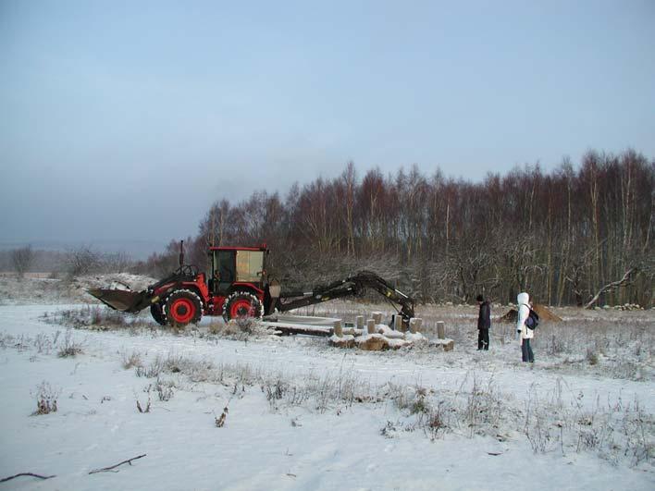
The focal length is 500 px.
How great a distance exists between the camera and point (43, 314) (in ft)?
64.7

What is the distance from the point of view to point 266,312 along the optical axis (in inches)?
672

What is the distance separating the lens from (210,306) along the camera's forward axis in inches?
656

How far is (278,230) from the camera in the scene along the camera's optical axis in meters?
46.3

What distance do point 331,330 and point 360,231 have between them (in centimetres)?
2987

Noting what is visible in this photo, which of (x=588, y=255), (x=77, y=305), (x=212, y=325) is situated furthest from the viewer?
(x=588, y=255)

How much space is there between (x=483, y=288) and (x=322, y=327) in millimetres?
25421

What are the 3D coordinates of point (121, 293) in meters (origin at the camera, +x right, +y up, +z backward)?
(-6.64, -1.55, -16.17)

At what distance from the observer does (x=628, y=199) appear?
3666 centimetres

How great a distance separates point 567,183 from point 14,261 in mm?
54512

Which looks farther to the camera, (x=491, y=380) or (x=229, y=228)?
(x=229, y=228)

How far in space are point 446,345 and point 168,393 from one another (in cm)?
838

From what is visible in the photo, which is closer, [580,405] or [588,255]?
[580,405]

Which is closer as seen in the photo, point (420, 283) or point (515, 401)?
point (515, 401)

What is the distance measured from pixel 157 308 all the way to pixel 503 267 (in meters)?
28.0

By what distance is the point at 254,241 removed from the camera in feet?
138

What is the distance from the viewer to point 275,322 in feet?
55.0

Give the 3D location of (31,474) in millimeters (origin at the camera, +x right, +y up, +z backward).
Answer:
(-2660, -2065, -4512)

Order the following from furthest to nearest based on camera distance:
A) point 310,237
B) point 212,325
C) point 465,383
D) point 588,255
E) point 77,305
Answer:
point 310,237
point 588,255
point 77,305
point 212,325
point 465,383

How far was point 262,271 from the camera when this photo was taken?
16984mm

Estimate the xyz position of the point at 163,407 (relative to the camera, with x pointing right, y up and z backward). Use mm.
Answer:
(-2233, -2201, -6816)

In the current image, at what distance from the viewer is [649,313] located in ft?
97.5

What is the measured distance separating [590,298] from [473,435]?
119ft
